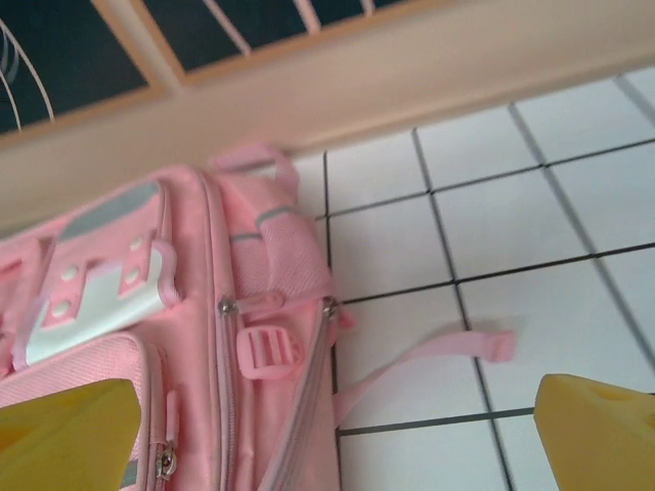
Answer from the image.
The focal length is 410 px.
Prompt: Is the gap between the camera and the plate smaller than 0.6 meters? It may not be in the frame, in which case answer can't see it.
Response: can't see it

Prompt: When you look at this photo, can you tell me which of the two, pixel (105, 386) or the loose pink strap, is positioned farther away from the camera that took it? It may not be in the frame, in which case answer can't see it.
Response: the loose pink strap

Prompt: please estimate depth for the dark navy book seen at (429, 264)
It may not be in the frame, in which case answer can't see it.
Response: can't see it

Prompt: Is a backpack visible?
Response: yes

